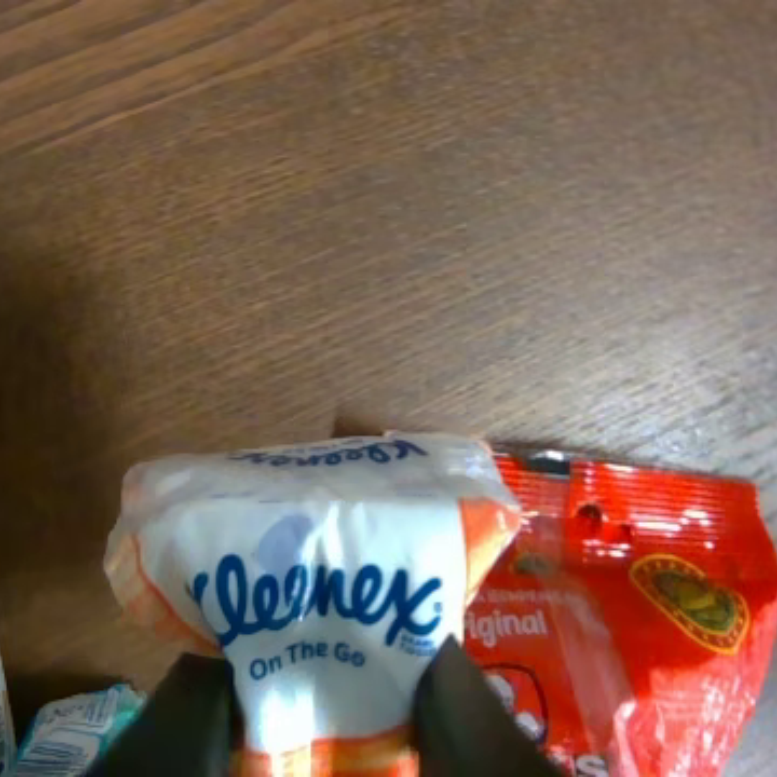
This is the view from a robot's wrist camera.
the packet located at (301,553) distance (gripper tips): 25 millimeters
